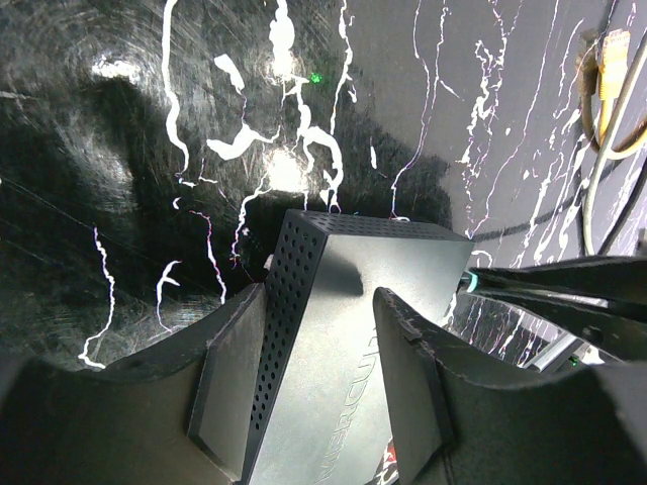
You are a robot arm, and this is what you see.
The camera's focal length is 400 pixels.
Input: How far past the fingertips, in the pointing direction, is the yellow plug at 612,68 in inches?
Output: 6.5 in.
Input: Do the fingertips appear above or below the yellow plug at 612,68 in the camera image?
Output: Below.
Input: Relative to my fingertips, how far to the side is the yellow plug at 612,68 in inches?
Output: Right 7.2 in.
